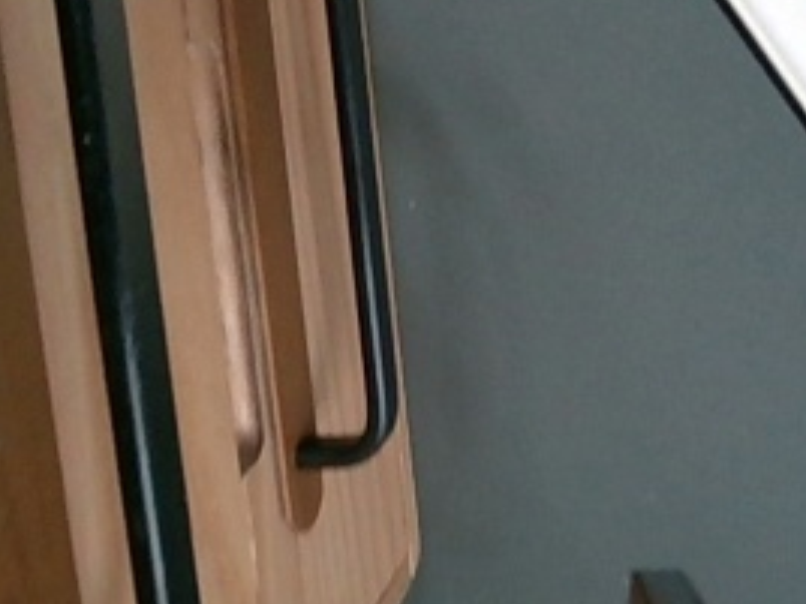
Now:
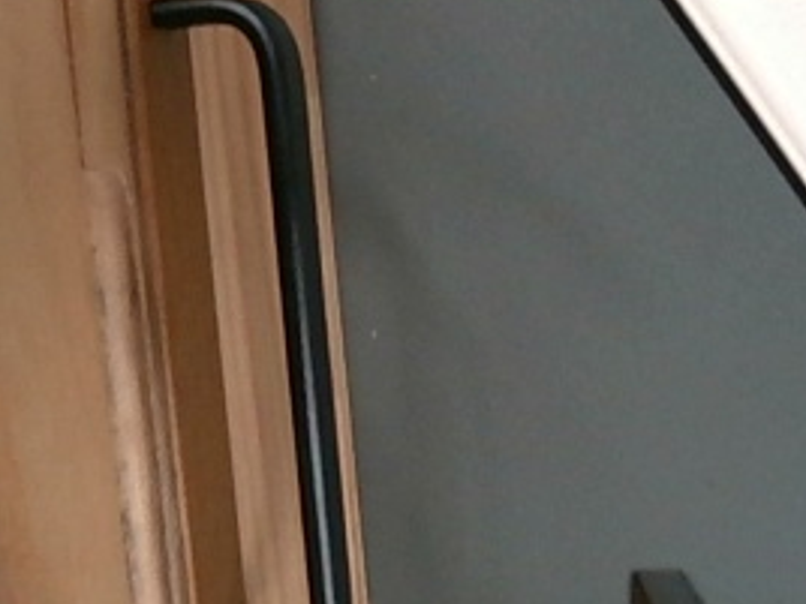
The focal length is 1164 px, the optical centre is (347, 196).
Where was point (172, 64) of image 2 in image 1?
out of view
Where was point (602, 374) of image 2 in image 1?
[605, 233]
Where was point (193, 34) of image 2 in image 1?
out of view
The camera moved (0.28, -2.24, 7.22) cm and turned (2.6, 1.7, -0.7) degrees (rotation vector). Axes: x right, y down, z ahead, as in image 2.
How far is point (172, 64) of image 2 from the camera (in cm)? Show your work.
In image 1: out of view, so can't triangulate
Depth by eye ≈ 27.8 cm
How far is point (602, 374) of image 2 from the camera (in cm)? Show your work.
In image 1: (605, 233)
Lens distortion: small
Corrected for the turn = (605, 233) rotated by (-2.6, -1.7, 0.7) degrees = (569, 289)
Shift in y = 289 − 374 = -85 px
Pixels from centre = 289 − 196 = 93 px
Depth = (focal length × move down − pixels from centre × move ahead) ÷ shift = (1164 × (-2.24) − 93 × 7.22) ÷ (-85) = (-2607.36 − 671.46) ÷ (-85) = -3278.82 ÷ (-85) = 38.6 cm
